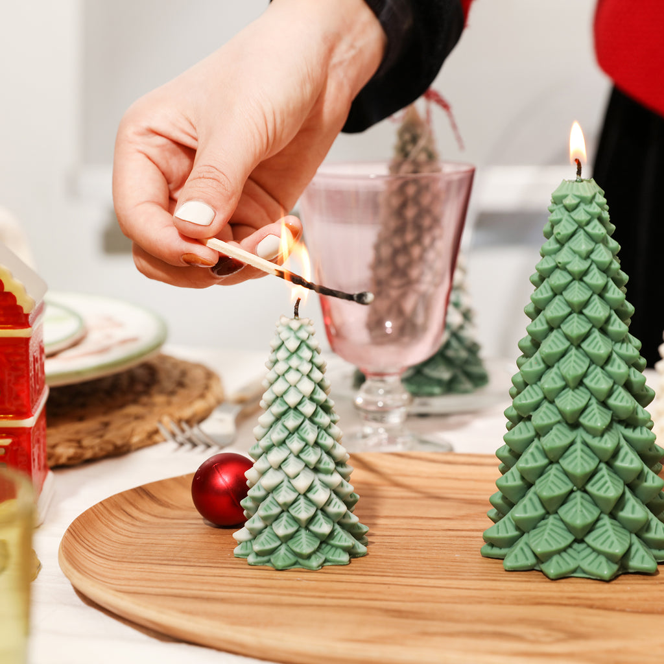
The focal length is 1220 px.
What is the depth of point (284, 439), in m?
0.534
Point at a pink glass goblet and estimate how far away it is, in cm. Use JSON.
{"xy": [390, 268], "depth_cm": 69.0}
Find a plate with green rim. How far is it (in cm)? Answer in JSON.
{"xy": [103, 338], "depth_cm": 72.1}
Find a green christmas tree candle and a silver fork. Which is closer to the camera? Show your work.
Green christmas tree candle: at (299, 464), depth: about 53.2 cm
Silver fork: at (218, 414), depth: about 71.5 cm
Compare the depths: 53.2 < 71.5
Closer to the camera: green christmas tree candle
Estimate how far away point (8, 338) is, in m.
0.561
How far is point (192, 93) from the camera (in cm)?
65.0
